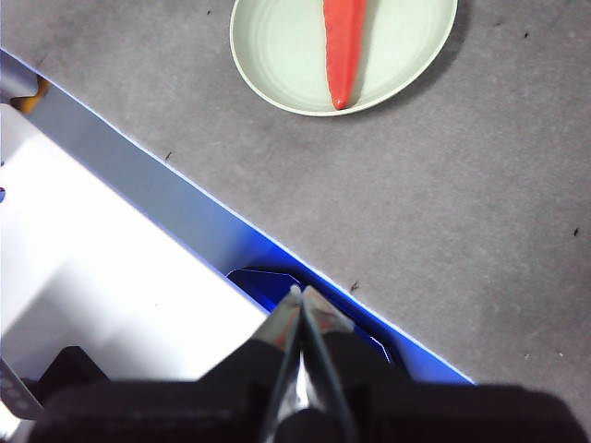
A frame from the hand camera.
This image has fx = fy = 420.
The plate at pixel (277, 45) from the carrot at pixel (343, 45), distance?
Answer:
Just about 7.3 cm.
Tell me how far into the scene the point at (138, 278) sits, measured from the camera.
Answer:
About 37.6 cm from the camera.
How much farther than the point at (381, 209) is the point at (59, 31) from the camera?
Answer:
13.9 cm behind.
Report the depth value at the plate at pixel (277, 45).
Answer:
Around 39.9 cm.
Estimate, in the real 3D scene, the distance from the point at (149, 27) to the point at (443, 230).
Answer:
Around 36.7 cm, point to point.
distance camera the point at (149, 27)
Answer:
Roughly 44.5 cm.
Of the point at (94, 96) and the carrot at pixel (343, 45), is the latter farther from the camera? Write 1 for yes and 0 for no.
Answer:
0
